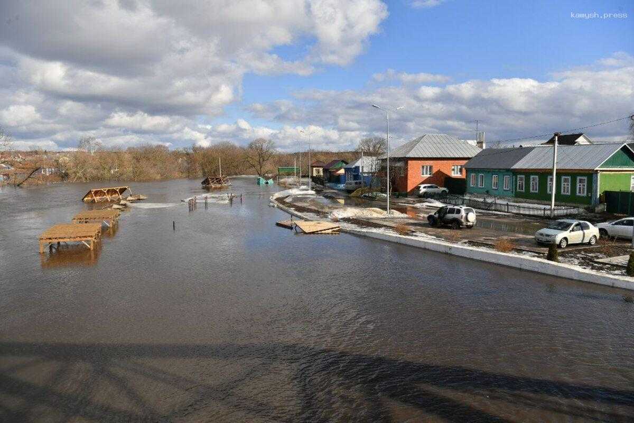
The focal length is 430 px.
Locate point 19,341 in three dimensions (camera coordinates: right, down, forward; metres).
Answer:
(-8.18, 3.59, 11.85)

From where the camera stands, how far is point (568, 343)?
37.8 ft

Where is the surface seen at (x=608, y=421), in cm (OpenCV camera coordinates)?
(552, 397, 815)

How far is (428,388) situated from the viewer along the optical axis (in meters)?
9.33

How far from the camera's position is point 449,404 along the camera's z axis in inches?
344

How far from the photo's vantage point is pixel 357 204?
153ft

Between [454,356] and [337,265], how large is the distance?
32.2ft

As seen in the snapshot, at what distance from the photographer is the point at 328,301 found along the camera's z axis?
15031mm

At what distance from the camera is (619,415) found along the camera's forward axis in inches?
328

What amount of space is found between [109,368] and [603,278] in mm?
16945

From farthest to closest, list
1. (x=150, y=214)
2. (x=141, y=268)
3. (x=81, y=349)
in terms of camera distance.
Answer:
(x=150, y=214), (x=141, y=268), (x=81, y=349)

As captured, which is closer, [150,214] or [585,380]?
[585,380]

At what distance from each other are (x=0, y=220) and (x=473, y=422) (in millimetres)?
43656

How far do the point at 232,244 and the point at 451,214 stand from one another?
46.7 feet

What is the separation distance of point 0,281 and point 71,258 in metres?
4.31

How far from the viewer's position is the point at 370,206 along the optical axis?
4378cm

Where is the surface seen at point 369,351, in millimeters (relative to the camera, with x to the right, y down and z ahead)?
(1351, 3629, 11180)

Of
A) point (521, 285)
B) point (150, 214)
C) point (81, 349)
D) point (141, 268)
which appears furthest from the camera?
point (150, 214)

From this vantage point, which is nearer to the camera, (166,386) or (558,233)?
(166,386)

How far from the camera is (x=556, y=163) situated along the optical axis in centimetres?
3475

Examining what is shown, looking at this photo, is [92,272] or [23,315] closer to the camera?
[23,315]

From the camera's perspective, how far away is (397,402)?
8859 mm

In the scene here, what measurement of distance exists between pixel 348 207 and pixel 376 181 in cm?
1650
